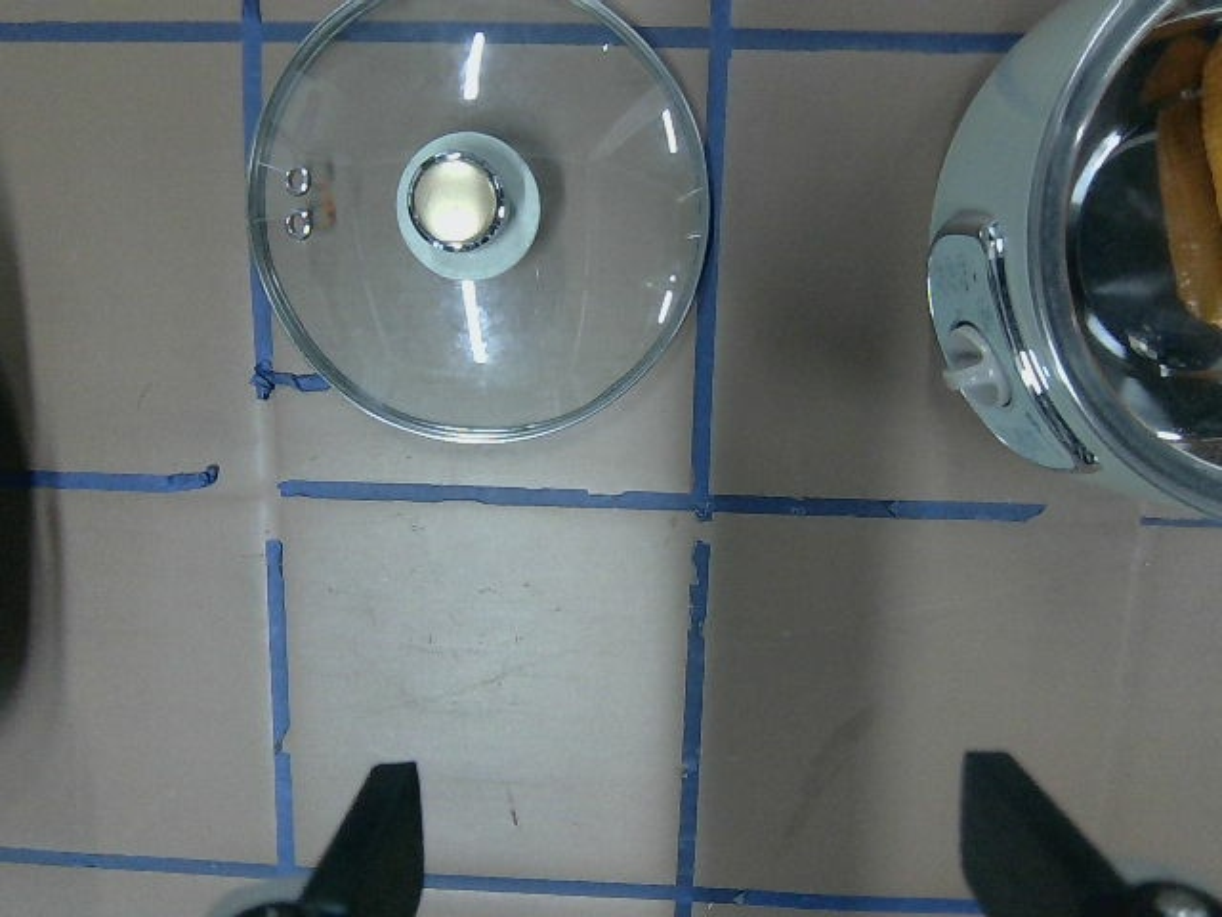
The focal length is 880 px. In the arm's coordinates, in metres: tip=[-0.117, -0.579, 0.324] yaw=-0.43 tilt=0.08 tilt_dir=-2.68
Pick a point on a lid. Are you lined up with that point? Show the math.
Lid: at (478, 213)
Where the gripper would land: (667, 468)
Error right in the picture ≈ -0.086 m
Error up in the picture ≈ 0.129 m
Picture right, in the arm's axes = (cos(yaw), sin(yaw)) = (cos(-0.43), sin(-0.43)) = (0.909, -0.417)
Picture up, in the arm's axes = (-sin(yaw), cos(yaw)) = (0.417, 0.909)
Move = error right × picture right + error up × picture up = -0.086 × (0.909, -0.417) + 0.129 × (0.417, 0.909) = (-0.024, 0.153) m
Goal = tip + move = (-0.117, -0.579) + (-0.024, 0.153) = (-0.141, -0.426) m
Distance to move = √((-0.024)² + 0.153²) = 0.155 m
Lined up (within 0.02 m)? 0.155 ≥ 0.02, so no
